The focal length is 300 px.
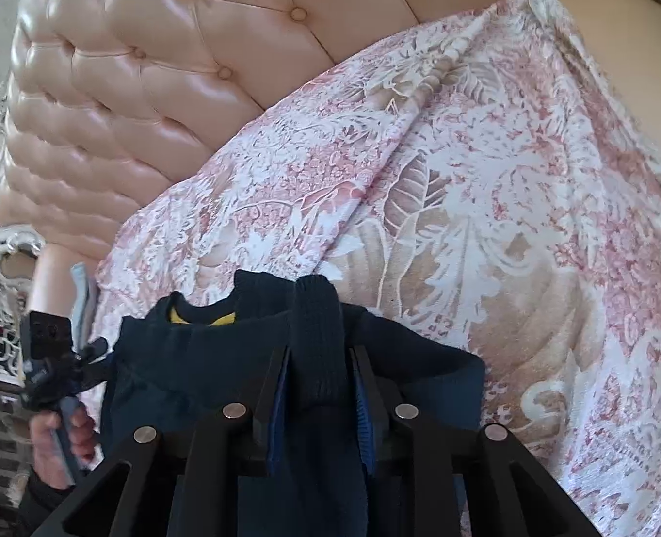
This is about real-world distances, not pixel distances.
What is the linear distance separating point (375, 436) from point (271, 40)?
0.429 metres

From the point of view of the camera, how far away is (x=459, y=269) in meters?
0.132

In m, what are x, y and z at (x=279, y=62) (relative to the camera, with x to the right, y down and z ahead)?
(-0.067, -0.285, 0.340)

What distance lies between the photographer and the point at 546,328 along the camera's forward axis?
10.0 cm

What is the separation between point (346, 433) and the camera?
0.294 feet

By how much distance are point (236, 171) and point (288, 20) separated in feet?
0.721

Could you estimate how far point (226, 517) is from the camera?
1.59 inches

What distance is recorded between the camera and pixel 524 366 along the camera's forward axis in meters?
0.100

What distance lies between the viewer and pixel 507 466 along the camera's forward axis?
5.1 cm

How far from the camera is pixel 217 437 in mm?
62

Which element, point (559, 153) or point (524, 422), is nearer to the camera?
point (524, 422)

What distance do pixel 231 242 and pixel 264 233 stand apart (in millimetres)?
42

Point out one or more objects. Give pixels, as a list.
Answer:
- dark navy garment [185, 368]

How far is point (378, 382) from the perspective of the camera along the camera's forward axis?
91 millimetres

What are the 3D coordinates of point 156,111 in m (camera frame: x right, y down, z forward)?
(-0.280, -0.258, 0.380)

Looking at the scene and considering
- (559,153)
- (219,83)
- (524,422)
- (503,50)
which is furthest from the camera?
(219,83)

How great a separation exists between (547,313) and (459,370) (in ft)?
0.154
